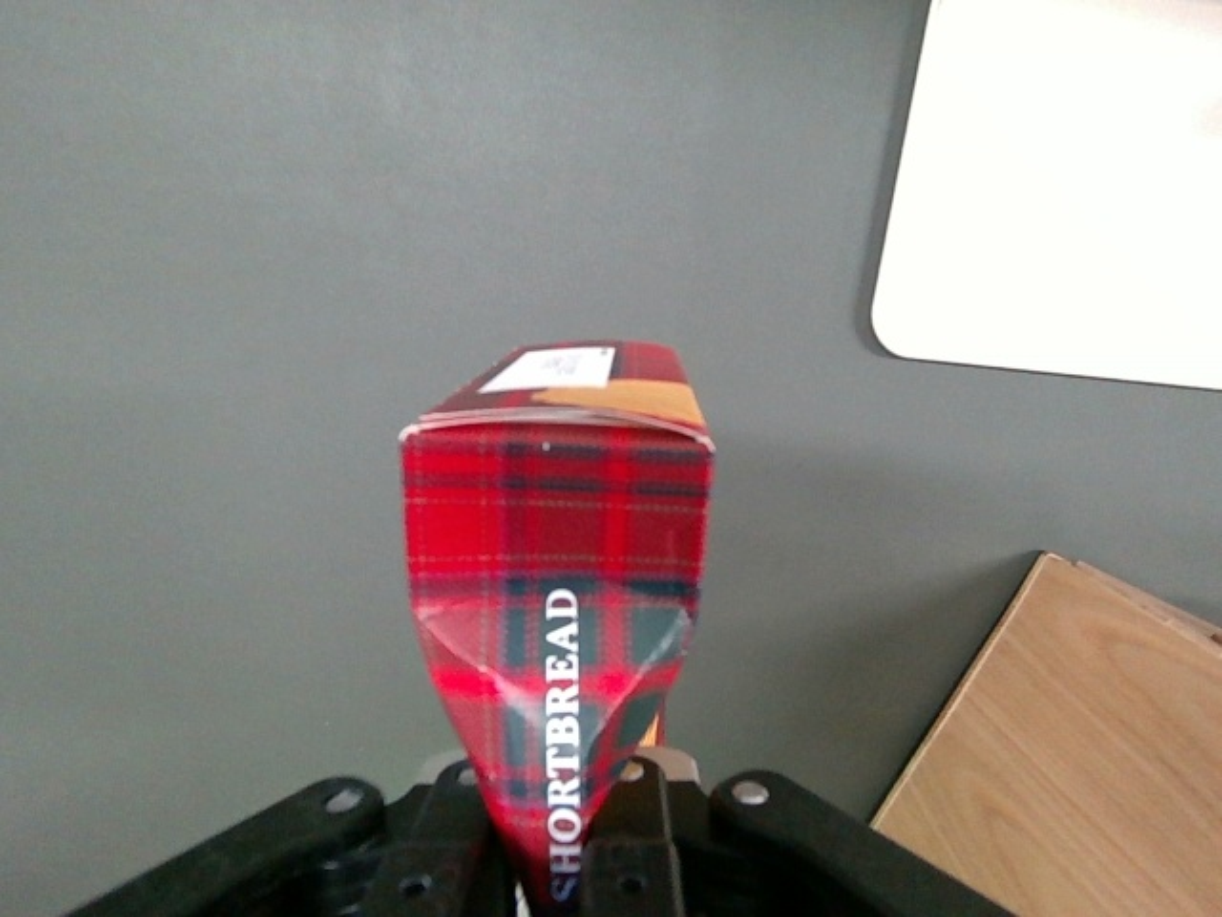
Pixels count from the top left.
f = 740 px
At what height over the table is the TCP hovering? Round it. Around 41 centimeters
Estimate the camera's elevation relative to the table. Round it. Around 55 centimeters
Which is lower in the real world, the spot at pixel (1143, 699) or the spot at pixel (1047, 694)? The spot at pixel (1047, 694)
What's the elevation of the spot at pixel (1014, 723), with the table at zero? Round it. Around 7 centimeters
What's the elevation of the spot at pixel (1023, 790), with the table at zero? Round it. Around 11 centimeters
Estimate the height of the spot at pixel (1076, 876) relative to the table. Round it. Around 17 centimeters
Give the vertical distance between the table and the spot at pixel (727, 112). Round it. Around 0 centimeters
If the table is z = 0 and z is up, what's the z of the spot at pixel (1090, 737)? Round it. Around 13 centimeters
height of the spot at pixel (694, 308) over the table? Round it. Around 0 centimeters
